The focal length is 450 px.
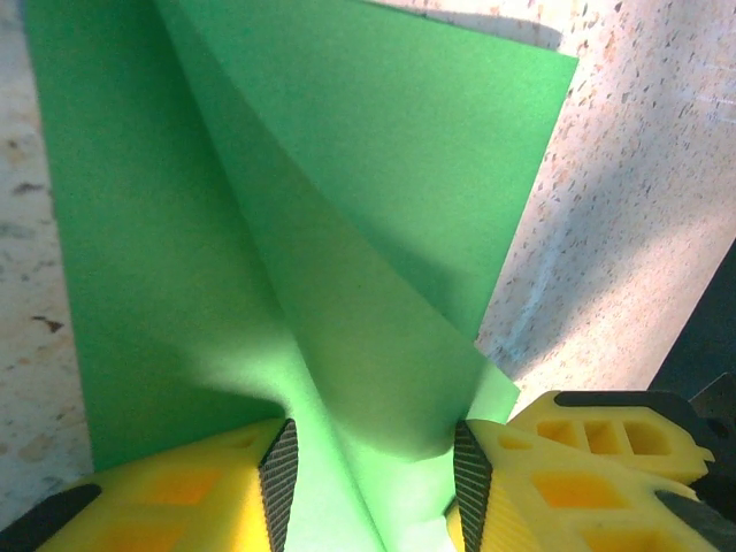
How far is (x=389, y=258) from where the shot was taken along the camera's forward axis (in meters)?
0.089

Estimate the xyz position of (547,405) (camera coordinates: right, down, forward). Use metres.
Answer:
(0.054, 0.039, 0.135)

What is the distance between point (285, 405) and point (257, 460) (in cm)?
1.8

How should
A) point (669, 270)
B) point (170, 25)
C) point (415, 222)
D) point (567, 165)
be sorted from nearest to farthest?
1. point (170, 25)
2. point (415, 222)
3. point (567, 165)
4. point (669, 270)

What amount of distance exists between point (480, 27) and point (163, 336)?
7.4 cm

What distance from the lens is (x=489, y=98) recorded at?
0.087 m

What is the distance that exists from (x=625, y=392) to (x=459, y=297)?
66mm

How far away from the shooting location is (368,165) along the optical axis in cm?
7.4

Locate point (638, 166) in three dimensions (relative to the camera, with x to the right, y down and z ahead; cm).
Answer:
(10.2, -4.1, 16.8)

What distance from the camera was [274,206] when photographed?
0.065 meters

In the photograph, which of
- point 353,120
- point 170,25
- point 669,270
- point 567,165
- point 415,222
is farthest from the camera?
point 669,270

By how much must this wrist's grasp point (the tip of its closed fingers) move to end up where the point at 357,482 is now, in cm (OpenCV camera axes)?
(-0.4, 2.0, 2.3)

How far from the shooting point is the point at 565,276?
167 mm

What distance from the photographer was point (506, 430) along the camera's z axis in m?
0.081

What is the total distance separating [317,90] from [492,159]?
4.8cm

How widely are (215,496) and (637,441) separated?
0.394ft

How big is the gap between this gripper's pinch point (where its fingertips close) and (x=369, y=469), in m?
0.020

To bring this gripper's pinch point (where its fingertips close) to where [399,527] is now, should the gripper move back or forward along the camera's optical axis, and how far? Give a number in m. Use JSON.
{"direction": "forward", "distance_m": 0.035}

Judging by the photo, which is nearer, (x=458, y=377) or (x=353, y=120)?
(x=353, y=120)

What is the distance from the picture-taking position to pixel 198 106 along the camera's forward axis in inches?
2.10

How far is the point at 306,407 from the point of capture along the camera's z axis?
0.091 metres

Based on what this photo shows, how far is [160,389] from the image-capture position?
0.220ft

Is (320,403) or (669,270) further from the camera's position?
(669,270)

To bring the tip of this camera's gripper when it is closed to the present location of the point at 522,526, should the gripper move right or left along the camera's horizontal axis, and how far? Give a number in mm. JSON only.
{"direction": "right", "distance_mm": 18}

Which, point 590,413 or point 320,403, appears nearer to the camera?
point 320,403

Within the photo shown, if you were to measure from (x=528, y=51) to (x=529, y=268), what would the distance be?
0.229 ft

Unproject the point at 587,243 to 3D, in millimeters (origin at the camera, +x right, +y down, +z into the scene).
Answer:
(82, -12, 166)
